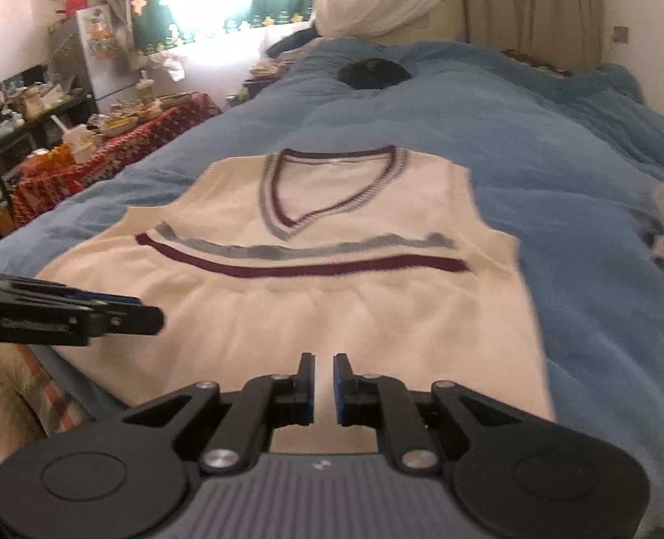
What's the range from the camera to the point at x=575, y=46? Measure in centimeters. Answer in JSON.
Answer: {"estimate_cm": 118.2}
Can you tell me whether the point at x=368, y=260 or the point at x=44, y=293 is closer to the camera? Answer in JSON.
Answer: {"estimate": "point at x=44, y=293"}
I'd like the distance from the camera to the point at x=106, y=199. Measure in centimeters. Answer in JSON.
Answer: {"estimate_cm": 47.4}
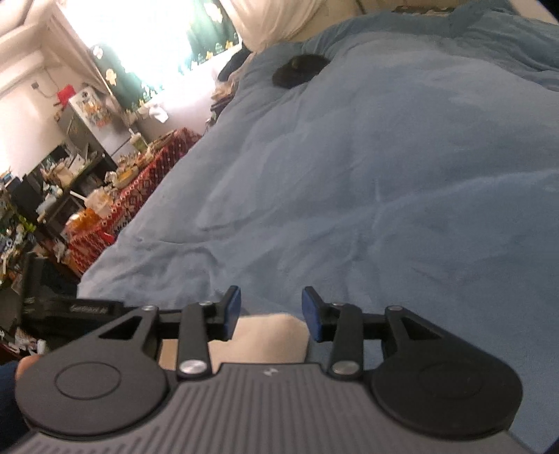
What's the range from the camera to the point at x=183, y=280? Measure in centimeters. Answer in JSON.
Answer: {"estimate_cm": 36.2}
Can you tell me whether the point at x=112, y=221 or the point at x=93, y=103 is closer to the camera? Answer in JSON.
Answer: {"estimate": "point at x=112, y=221"}
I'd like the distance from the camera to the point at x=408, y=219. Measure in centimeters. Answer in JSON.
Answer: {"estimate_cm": 21.1}
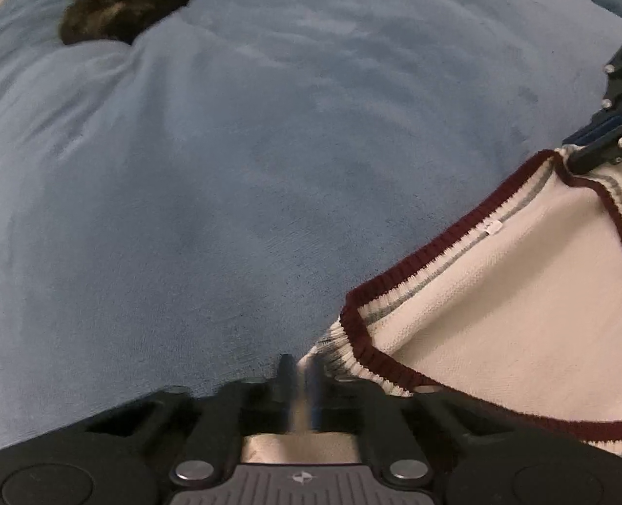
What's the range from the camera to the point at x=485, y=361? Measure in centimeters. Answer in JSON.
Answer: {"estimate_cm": 13.1}
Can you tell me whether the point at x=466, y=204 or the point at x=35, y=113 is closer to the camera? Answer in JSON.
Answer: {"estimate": "point at x=466, y=204"}
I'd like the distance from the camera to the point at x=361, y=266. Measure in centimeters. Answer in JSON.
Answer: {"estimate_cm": 16.2}
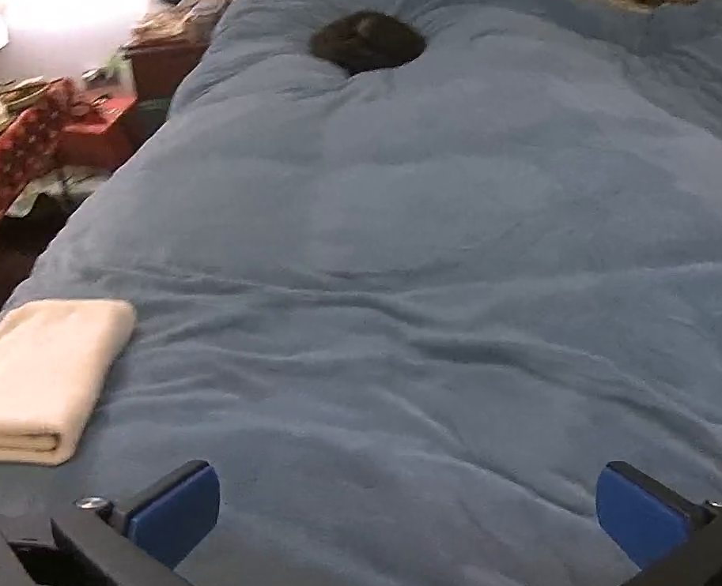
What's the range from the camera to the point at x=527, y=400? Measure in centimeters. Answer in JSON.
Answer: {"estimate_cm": 47.1}
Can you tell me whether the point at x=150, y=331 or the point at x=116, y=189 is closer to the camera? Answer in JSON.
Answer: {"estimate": "point at x=150, y=331"}
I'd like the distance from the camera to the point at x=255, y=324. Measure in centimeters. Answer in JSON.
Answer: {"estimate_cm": 57.8}
